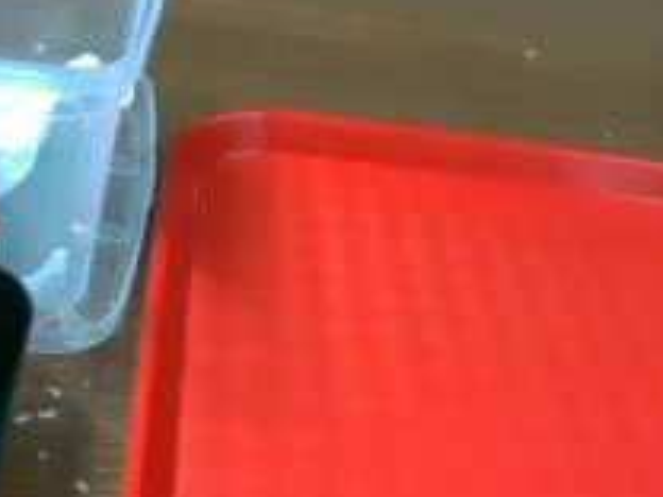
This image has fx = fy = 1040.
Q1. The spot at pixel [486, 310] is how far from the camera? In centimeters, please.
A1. 40 cm

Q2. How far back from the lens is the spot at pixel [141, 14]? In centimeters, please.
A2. 32 cm

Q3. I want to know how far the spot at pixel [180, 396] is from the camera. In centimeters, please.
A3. 34 cm

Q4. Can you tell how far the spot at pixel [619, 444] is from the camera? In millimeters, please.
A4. 360 mm

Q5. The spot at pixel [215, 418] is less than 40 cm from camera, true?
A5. Yes

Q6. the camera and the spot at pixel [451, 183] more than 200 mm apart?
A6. Yes

